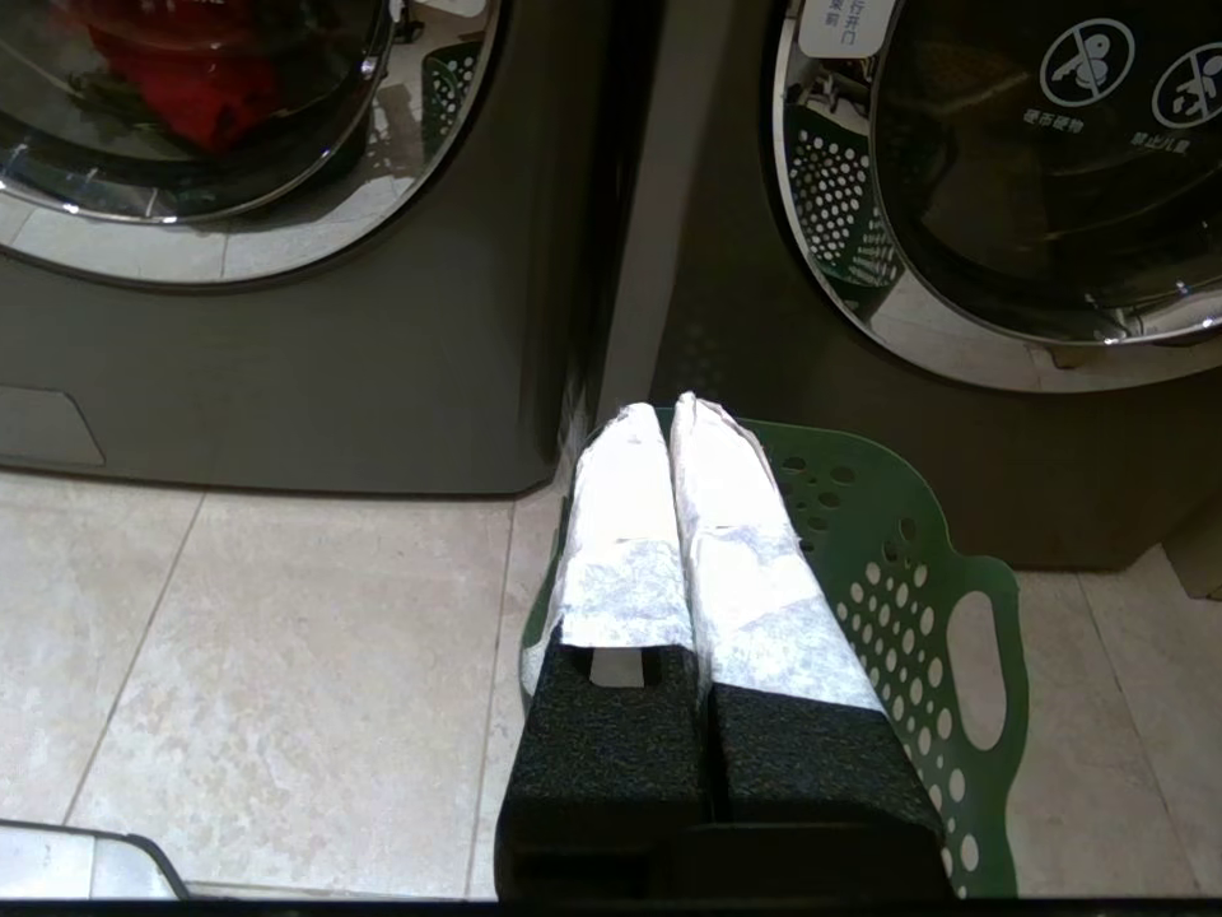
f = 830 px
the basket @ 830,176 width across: 0.055 m
